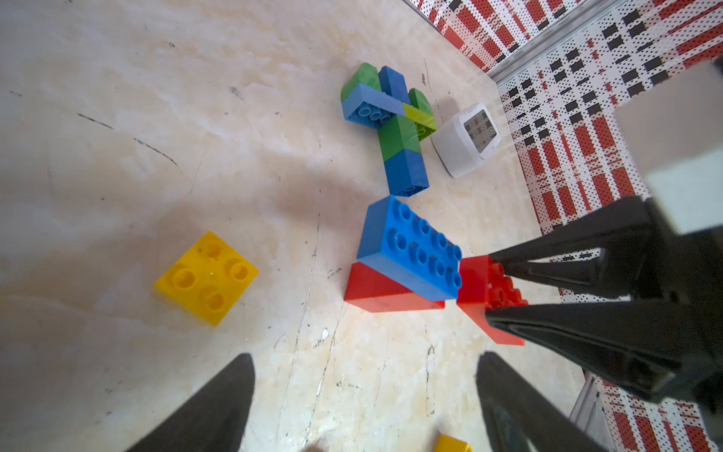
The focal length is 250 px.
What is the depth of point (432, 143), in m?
0.378
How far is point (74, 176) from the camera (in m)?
0.129
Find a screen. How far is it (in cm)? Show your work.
Pixel: (481, 131)
Opposite edges: (473, 116), (488, 143)
Size in pixels = √((488 - 473)² + (143 - 116)²) = 31 px
Physical size ≈ 4.5 cm
Depth = focal length · physical size / size in pixels = 250 · 4.5 / 31 = 36.3 cm
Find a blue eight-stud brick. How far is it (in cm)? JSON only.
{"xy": [411, 251], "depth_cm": 13.2}
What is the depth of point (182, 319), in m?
0.141
